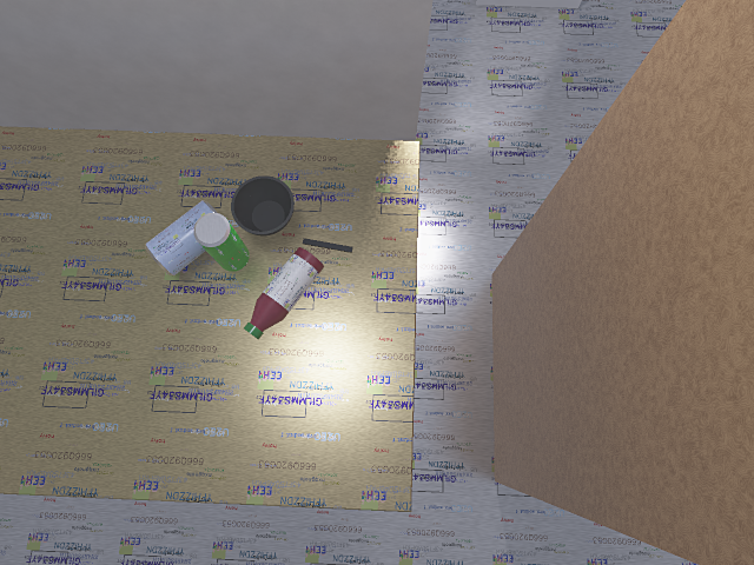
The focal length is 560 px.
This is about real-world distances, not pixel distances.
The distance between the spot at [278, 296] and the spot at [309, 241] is 0.122 meters.
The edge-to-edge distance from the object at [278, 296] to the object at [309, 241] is 0.020 meters.
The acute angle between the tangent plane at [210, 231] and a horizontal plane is 0 deg.
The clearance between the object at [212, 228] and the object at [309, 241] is 0.090 meters.
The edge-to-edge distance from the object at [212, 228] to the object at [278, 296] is 0.060 meters.
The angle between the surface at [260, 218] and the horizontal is 0 deg.
